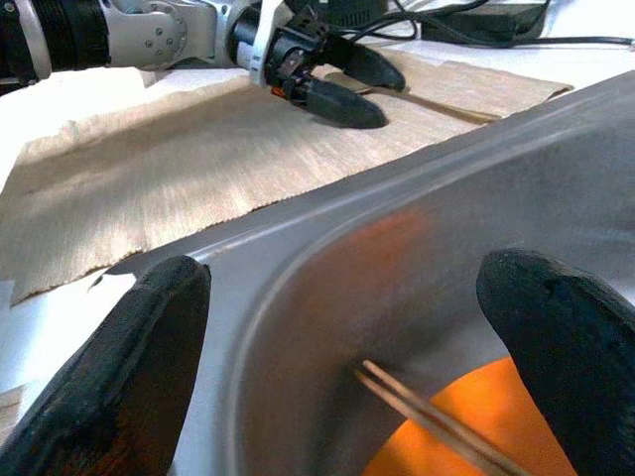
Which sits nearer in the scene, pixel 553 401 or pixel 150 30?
pixel 553 401

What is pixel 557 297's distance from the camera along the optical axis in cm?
7.2

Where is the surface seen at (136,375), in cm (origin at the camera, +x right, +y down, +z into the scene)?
(-2.7, 2.2, 6.0)

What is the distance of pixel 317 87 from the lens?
0.311 meters

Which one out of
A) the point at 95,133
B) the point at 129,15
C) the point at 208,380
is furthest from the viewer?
the point at 95,133

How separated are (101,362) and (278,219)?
16.2 cm

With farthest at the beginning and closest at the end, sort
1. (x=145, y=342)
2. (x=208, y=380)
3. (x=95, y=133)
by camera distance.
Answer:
(x=95, y=133) → (x=208, y=380) → (x=145, y=342)

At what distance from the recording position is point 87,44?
27.7 centimetres

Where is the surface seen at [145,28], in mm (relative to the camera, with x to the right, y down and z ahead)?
(-124, -147, 293)

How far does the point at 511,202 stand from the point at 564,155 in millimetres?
48

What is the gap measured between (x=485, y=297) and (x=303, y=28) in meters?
0.288

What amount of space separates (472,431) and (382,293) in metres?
0.089

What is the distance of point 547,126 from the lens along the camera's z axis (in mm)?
270

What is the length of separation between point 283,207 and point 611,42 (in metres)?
0.354

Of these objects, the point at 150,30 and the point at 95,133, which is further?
the point at 95,133

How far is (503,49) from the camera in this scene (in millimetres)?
425

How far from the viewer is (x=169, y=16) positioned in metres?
0.300

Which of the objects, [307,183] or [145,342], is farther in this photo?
[307,183]

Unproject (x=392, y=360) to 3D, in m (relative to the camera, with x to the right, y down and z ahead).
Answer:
(0.050, 0.086, 0.257)

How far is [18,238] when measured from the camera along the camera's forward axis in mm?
248

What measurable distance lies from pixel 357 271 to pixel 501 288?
0.449ft

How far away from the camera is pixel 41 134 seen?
42.7 centimetres

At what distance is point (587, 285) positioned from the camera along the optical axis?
0.231 feet
